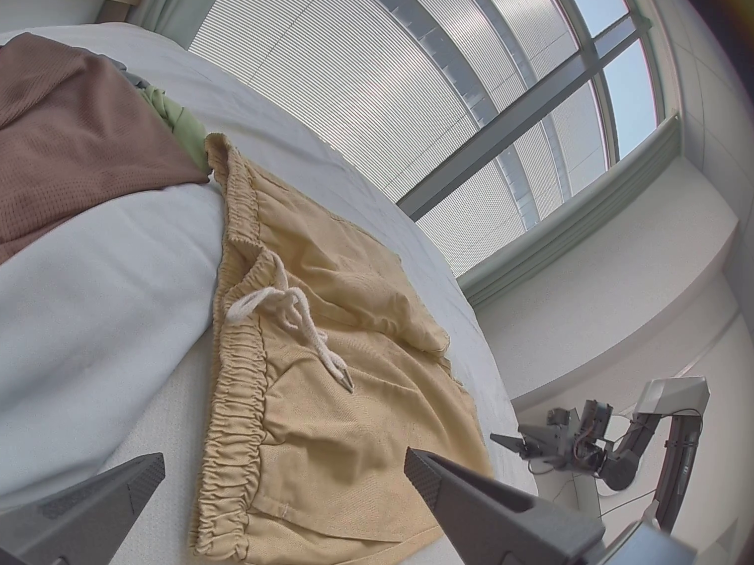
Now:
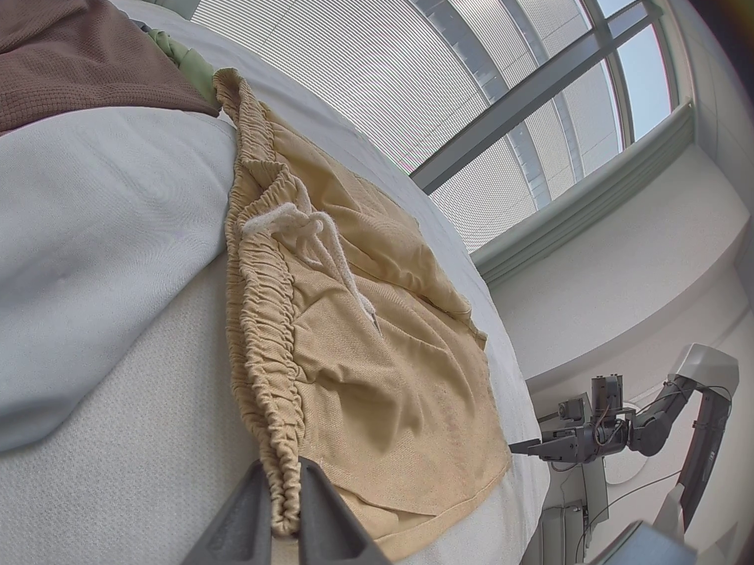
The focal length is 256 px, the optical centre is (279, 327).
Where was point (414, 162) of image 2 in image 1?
[403, 187]
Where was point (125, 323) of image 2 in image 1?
[136, 397]
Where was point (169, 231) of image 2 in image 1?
[167, 315]
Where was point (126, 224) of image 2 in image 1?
[134, 317]
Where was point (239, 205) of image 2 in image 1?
[226, 281]
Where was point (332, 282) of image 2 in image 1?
[302, 352]
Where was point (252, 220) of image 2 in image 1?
[234, 305]
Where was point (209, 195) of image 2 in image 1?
[200, 275]
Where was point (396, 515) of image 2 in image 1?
[360, 542]
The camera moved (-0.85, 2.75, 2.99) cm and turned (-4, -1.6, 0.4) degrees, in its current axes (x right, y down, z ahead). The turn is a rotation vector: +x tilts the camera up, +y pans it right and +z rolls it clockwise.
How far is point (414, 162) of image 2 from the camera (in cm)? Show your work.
Match in image 1: (403, 187)
Lens distortion: too large to triangulate
Depth by eye ≈ 115.0 cm
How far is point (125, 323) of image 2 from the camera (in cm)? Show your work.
Match in image 1: (136, 397)
Lens distortion: too large to triangulate
Depth by eye ≈ 8.6 cm
